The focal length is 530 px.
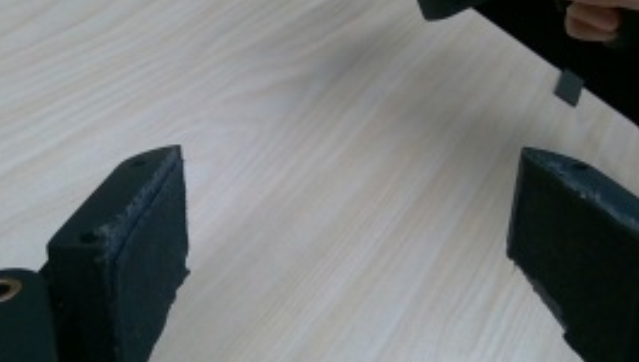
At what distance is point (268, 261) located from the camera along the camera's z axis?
0.851 ft

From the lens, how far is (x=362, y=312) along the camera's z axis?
0.262m

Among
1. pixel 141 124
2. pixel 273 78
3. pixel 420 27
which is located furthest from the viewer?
pixel 420 27

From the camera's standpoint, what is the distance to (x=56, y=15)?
0.300 meters

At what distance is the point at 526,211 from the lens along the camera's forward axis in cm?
9.5

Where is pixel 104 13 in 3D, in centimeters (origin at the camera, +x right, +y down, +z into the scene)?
(-13.3, -10.4, 31.5)

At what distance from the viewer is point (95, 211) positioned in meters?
0.075

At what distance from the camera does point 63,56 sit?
0.286 meters

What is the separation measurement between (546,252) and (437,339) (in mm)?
191

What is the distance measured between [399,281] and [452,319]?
33mm

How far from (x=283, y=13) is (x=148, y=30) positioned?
0.103 metres

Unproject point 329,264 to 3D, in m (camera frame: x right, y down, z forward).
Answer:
(0.005, 0.042, 0.271)

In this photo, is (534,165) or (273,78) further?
(273,78)

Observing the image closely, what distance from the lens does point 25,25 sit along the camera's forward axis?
288 millimetres

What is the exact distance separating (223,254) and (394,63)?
0.681 ft

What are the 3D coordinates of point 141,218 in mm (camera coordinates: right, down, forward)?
(-26, 5, 77)

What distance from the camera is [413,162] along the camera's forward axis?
13.20 inches

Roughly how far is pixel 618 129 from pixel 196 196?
0.366m

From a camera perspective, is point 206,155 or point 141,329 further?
point 206,155

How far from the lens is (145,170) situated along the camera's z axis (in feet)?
0.287

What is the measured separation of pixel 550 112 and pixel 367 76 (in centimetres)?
16.2

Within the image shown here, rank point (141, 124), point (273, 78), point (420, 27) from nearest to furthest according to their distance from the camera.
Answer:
point (141, 124), point (273, 78), point (420, 27)

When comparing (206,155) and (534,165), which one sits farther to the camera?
(206,155)
